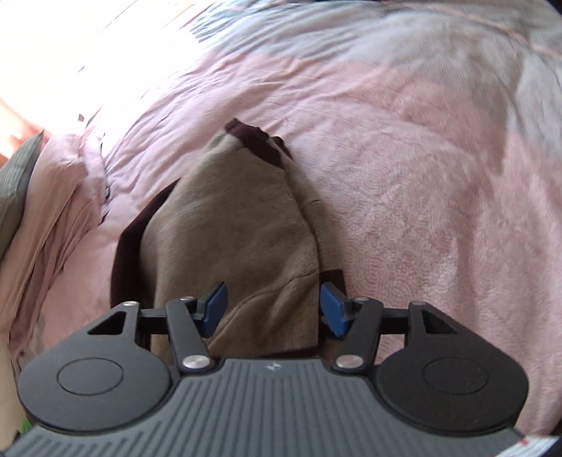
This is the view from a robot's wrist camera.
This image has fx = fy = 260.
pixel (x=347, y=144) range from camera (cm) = 27
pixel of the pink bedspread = (x=421, y=196)
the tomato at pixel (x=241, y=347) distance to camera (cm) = Not in view
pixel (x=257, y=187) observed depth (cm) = 22
